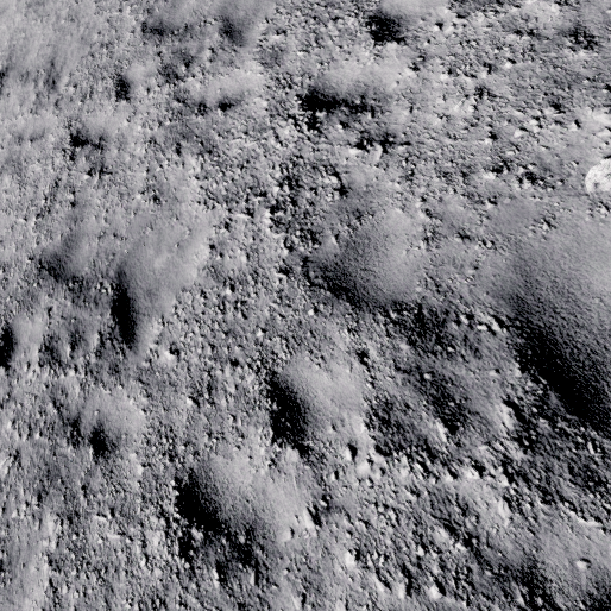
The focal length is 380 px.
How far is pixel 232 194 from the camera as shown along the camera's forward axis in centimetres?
432

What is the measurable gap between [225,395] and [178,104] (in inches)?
164

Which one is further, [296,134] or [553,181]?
[296,134]

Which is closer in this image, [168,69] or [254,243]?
[254,243]

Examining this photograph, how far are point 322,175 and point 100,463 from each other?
11.5 feet

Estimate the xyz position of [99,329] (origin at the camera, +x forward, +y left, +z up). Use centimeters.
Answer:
(438, 229, -29)

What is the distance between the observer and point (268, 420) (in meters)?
3.05

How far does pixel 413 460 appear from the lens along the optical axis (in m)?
2.46

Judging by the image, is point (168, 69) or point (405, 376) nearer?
point (405, 376)

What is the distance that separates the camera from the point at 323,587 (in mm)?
2391

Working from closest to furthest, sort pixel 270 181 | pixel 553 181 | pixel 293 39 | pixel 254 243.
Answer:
pixel 553 181 → pixel 254 243 → pixel 270 181 → pixel 293 39

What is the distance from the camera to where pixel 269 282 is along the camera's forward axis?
3.61 m

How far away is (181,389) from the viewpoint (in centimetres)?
356

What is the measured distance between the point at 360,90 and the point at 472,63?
3.53 ft

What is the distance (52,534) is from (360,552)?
297 centimetres

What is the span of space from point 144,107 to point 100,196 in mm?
1463

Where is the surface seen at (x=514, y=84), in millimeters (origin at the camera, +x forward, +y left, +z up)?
(3271, -1794, 1876)

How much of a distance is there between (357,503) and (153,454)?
1.92m

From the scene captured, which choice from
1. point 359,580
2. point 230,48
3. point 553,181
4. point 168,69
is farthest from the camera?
point 168,69

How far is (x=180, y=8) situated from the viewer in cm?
630

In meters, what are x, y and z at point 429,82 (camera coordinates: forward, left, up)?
(3.68, -1.19, 2.10)

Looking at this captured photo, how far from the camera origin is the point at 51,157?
252 inches

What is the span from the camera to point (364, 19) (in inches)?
173
